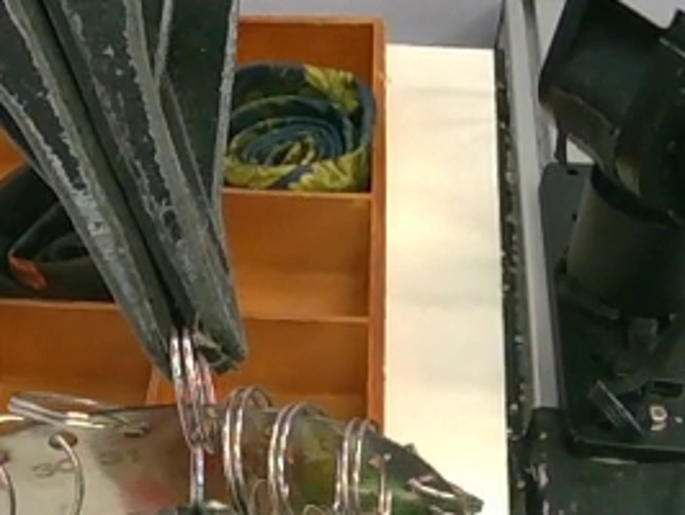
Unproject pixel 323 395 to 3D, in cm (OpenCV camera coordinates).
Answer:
(-0.9, 5.9, 43.1)

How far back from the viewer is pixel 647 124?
386 mm

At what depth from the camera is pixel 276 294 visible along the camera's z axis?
1.588 ft

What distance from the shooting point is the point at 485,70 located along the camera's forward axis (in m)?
0.667

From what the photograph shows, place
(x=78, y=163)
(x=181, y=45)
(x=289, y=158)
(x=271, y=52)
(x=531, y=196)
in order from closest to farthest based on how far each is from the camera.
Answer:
(x=78, y=163) < (x=181, y=45) < (x=289, y=158) < (x=531, y=196) < (x=271, y=52)

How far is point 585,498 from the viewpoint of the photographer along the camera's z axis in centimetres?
40.2

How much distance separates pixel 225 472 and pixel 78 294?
28.2 cm

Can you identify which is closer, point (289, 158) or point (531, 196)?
point (289, 158)

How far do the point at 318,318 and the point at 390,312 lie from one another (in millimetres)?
85

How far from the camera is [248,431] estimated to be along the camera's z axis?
5.79 inches

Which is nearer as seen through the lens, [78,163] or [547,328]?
[78,163]

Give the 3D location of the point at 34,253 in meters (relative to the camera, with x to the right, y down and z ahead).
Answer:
(-0.132, -0.002, 0.423)

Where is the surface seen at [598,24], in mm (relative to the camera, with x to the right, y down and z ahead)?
(94, -85, 404)

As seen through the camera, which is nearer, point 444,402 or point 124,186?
point 124,186

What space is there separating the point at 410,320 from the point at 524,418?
76mm

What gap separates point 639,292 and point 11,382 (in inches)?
10.89

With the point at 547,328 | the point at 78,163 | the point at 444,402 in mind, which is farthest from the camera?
the point at 547,328

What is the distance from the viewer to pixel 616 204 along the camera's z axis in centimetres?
43.8

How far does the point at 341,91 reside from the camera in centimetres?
52.8

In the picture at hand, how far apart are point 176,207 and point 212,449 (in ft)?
0.121

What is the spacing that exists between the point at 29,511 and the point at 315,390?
285 millimetres

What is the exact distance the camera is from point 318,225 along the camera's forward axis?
0.478 meters

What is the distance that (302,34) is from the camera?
595 mm
